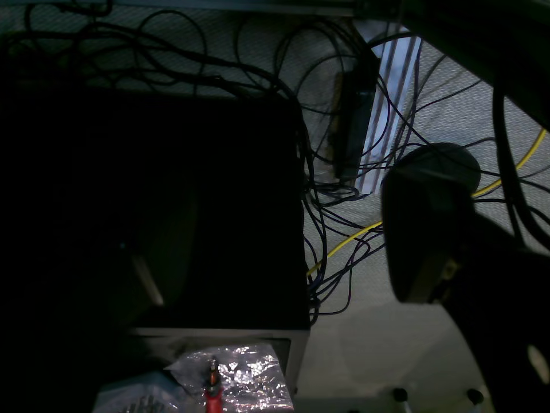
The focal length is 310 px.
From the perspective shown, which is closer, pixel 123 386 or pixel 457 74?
pixel 123 386

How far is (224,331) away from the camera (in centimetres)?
25.9

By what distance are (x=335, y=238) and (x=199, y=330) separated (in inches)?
22.26

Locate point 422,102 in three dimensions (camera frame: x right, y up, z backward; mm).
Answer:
(310, 217, -632)

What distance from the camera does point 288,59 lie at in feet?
1.931

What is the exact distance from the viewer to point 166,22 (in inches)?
22.17

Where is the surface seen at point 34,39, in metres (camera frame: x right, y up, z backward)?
(-0.426, 0.298, -0.583)

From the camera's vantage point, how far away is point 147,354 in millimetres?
282

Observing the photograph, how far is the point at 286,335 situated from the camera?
10.22 inches

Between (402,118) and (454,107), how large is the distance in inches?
4.95

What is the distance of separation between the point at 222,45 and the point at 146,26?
0.134 metres

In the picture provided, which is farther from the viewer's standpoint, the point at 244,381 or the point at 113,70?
the point at 113,70

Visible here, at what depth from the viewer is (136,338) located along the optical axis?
0.878 ft

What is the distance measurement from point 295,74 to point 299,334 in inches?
19.69

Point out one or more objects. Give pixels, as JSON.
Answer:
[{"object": "dark box", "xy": [154, 207]}]

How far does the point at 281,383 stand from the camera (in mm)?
298

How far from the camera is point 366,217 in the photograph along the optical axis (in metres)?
0.744
